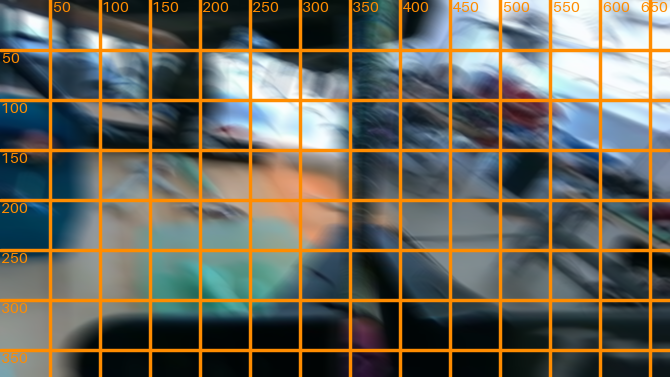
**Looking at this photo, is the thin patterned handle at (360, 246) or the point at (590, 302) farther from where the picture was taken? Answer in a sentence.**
Between the thin patterned handle at (360, 246) and the point at (590, 302), the object deeper in the scene is the point at (590, 302).

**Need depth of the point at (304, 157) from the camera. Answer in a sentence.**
Relative to the camera, the point at (304, 157) sits at a depth of 30.2 in.

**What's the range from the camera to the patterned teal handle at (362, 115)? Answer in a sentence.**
The patterned teal handle at (362, 115) sits 3.4 in from the camera.

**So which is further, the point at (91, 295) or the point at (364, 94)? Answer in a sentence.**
Between the point at (364, 94) and the point at (91, 295), the one that lies farther from the camera is the point at (91, 295).

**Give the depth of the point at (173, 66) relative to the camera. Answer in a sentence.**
The point at (173, 66) appears at a camera distance of 21.3 in.

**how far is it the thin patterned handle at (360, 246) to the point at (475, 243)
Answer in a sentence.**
Between the thin patterned handle at (360, 246) and the point at (475, 243), the distance is 129.9 in.

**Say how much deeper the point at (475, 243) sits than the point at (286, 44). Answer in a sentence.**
The camera's distance to the point at (475, 243) is greater than its distance to the point at (286, 44) by 116.8 in.

